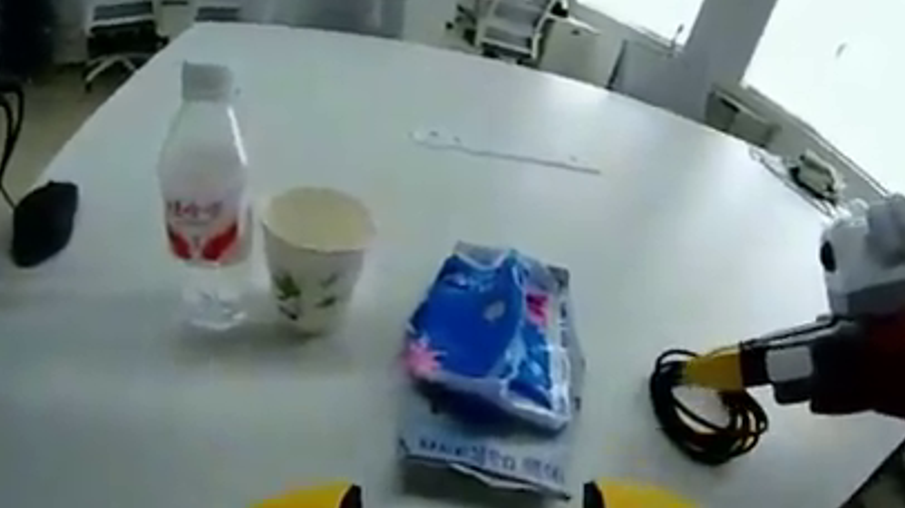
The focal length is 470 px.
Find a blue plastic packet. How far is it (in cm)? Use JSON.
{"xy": [487, 339], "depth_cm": 31.0}
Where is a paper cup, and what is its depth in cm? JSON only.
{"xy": [317, 230], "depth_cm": 28.3}
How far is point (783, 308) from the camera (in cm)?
55.4
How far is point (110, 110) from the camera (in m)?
0.45
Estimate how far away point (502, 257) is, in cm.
38.0
